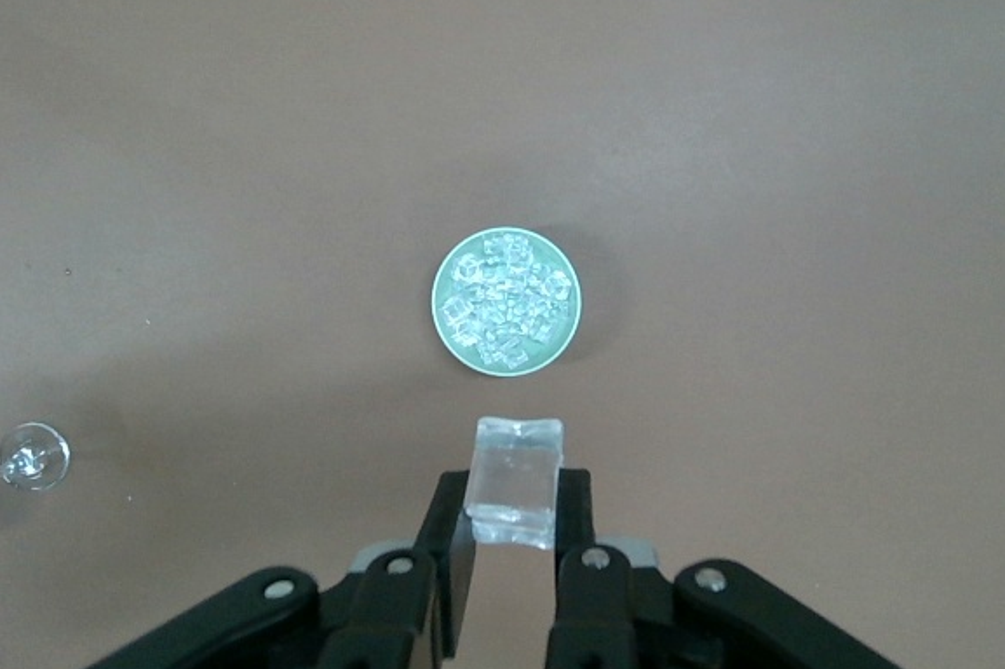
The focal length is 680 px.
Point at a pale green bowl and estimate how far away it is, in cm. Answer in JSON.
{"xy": [507, 300], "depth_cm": 62.7}
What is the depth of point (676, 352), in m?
0.66
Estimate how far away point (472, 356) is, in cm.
61.9
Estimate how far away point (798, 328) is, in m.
0.65
